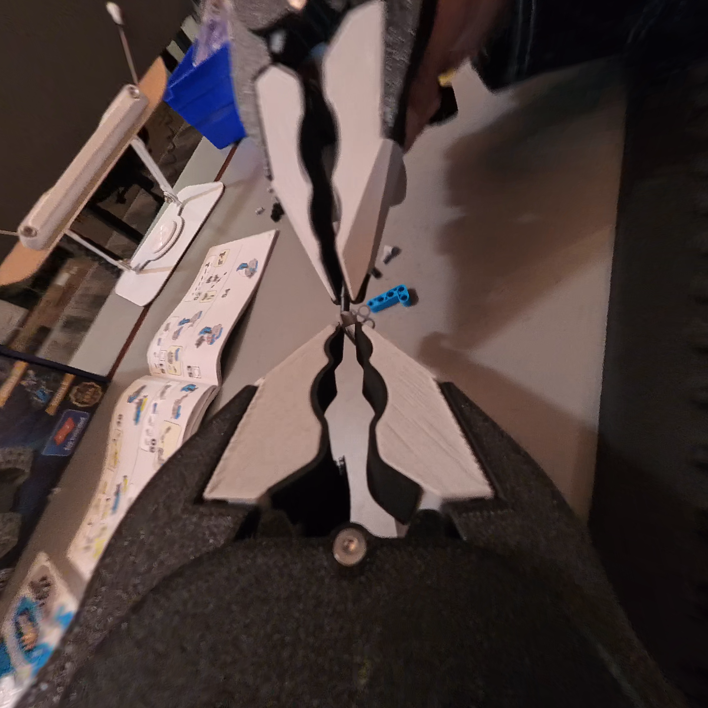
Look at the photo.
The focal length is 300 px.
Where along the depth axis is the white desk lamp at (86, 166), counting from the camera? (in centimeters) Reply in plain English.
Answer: Around 31.9 centimetres.
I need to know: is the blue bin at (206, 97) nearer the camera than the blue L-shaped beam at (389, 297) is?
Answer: no
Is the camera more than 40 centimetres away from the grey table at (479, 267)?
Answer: no
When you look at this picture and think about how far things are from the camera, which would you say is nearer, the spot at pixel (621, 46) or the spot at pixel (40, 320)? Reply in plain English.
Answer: The spot at pixel (621, 46) is in front.
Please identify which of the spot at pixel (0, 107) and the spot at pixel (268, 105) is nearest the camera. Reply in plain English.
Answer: The spot at pixel (268, 105) sits closer.
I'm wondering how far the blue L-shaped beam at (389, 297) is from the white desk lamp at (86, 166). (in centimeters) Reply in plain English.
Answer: Approximately 36.6 centimetres.
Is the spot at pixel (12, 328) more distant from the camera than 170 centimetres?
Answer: yes
